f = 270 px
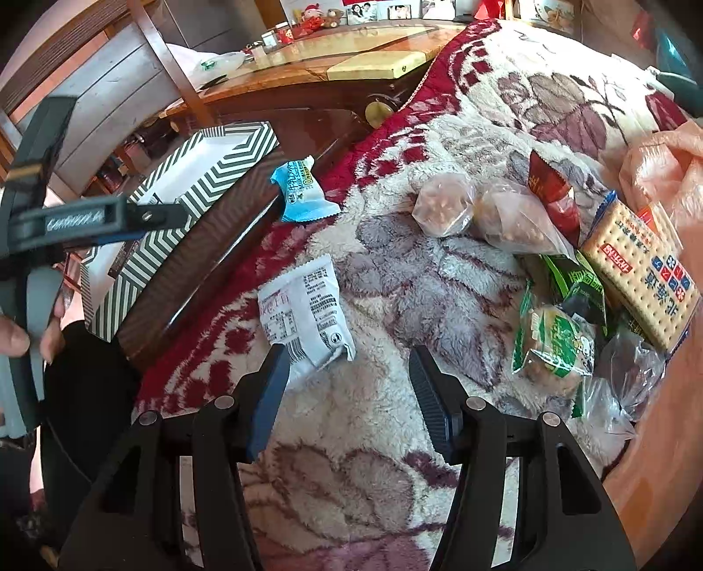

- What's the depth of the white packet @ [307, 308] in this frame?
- 6.4 inches
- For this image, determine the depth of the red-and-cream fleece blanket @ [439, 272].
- 6.9 inches
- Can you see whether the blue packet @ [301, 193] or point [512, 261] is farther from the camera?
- the blue packet @ [301, 193]
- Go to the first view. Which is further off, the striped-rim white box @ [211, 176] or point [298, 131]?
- point [298, 131]
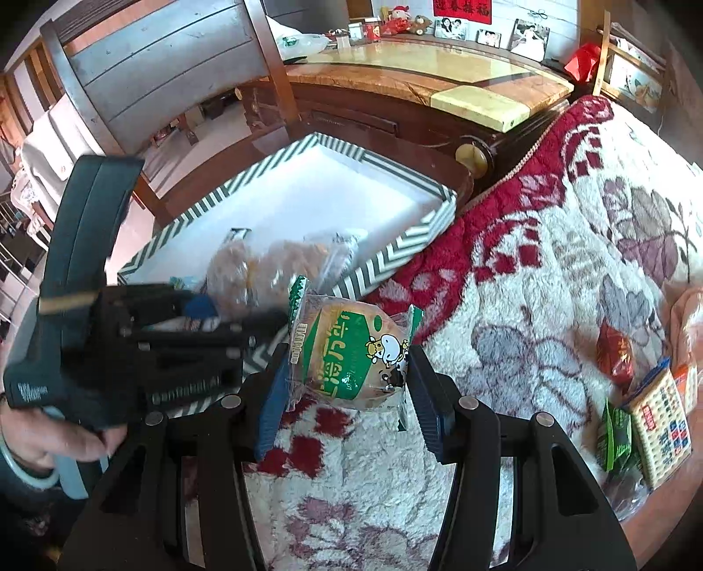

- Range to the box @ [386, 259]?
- 7.9 inches
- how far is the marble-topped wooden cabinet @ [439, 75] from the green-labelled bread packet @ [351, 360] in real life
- 28.5 inches
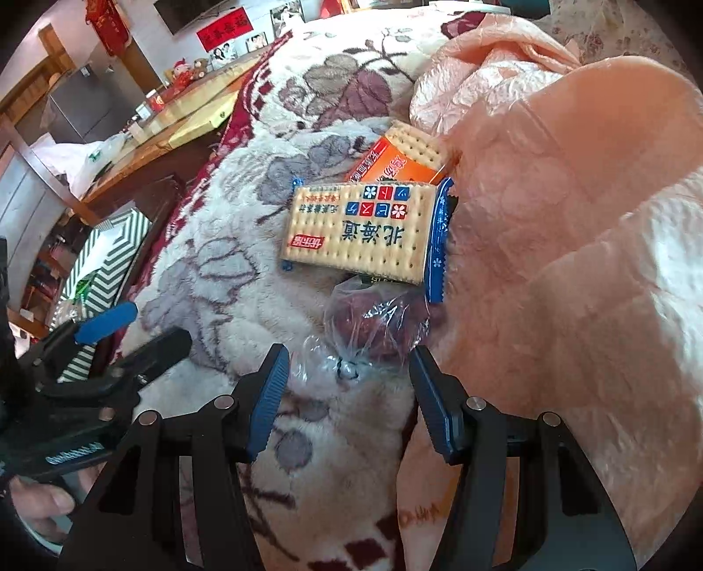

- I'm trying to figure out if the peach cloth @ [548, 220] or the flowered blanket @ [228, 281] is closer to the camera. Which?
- the peach cloth
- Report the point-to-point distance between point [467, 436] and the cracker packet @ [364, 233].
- 4.7 inches
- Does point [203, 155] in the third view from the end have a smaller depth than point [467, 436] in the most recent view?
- no
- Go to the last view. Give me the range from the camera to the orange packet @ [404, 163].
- 6.9 inches
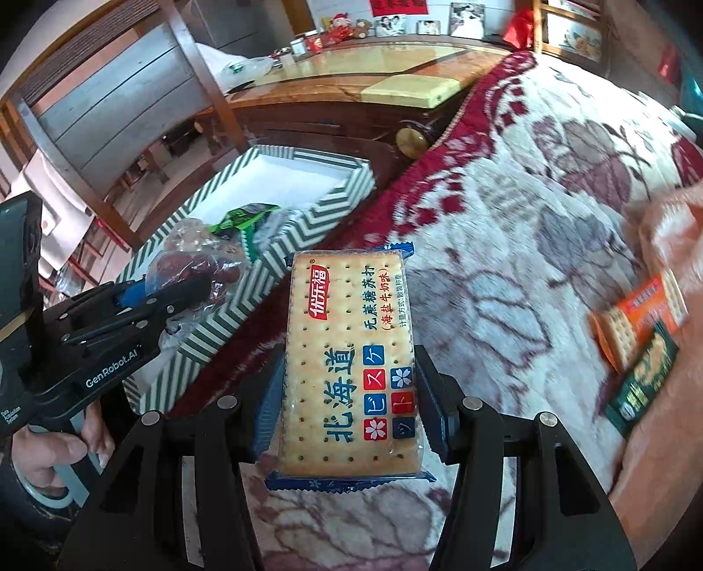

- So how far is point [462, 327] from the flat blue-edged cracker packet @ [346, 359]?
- 4.6 inches
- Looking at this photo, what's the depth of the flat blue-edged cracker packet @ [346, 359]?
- 4.3 inches
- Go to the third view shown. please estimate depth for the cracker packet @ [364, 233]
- 6.1 inches
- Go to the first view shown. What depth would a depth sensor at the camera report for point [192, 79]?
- 31.0 inches
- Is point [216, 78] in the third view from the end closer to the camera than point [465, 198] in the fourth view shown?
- no
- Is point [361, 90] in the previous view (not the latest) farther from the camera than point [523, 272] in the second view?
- yes
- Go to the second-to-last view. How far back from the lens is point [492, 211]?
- 4.8 inches
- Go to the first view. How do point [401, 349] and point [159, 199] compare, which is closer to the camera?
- point [401, 349]
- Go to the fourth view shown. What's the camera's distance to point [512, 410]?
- 5.5 inches
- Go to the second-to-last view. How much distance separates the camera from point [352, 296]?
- 5.5 inches
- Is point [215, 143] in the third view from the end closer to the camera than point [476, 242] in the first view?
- no
